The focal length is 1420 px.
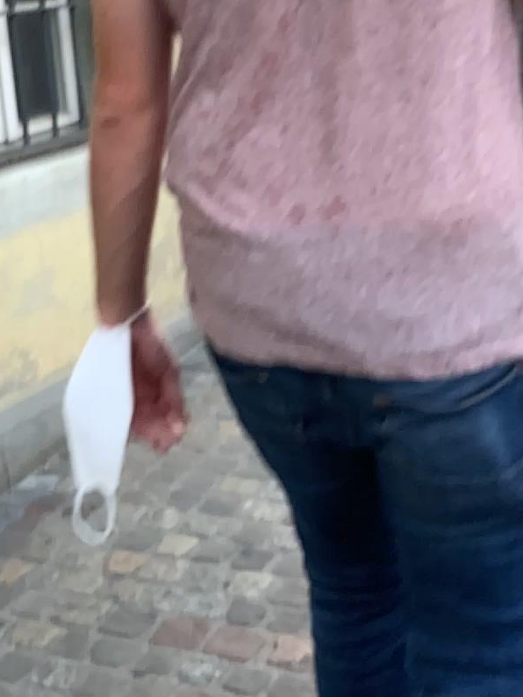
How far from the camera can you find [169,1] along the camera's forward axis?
1.40 m

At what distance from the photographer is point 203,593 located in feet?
9.45

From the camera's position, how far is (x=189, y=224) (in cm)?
145

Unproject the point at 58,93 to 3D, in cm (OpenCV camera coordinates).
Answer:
(-57, -72, 391)

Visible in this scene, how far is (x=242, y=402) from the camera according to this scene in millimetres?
1534

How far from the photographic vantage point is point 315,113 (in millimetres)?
1350

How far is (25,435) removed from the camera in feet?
11.4

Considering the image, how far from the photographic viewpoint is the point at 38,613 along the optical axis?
2.87 metres

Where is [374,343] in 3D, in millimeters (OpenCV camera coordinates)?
(108, -6, 1385)

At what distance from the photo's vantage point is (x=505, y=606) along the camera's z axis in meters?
1.52

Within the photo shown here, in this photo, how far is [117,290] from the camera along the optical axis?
5.36ft

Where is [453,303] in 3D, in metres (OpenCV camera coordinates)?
(0.18, -0.04, 1.38)
